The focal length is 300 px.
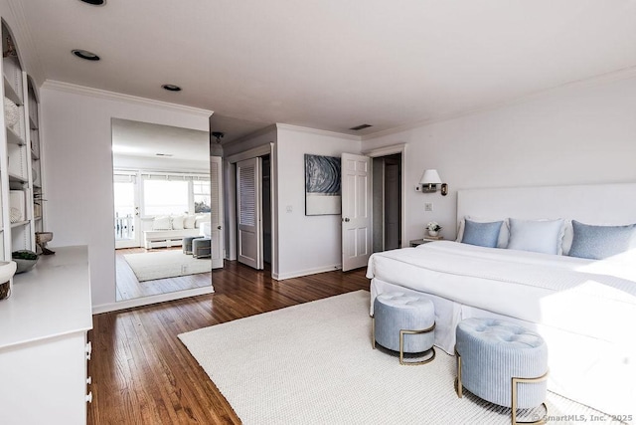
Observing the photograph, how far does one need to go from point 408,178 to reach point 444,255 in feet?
7.56

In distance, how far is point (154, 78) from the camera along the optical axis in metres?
3.05

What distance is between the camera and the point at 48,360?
115cm

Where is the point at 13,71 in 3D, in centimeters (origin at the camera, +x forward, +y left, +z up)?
(221, 222, 103)

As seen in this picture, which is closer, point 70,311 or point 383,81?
point 70,311

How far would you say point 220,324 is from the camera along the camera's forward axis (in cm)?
312

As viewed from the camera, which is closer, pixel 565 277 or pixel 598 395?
pixel 598 395

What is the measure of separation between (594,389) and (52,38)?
4.36 metres

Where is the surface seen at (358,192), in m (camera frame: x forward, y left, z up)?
(5.55, -0.73, 0.36)

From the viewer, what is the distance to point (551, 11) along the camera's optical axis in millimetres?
2021

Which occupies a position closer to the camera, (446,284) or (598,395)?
(598,395)

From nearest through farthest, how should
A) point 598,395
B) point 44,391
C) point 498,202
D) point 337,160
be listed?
1. point 44,391
2. point 598,395
3. point 498,202
4. point 337,160

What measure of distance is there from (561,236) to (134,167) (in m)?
4.95

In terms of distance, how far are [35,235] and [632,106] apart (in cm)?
559

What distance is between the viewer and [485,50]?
254 cm

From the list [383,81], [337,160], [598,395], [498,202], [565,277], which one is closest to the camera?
[598,395]

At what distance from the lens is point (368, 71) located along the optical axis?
2.93 metres

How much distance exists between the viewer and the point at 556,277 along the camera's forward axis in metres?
2.11

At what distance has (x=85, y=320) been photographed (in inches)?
47.8

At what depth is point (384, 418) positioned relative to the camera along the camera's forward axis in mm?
1741

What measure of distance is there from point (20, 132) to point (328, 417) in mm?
2863

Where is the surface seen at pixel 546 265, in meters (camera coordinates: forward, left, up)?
(2.54, -1.91, -0.44)

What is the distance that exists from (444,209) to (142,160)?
4.20 metres
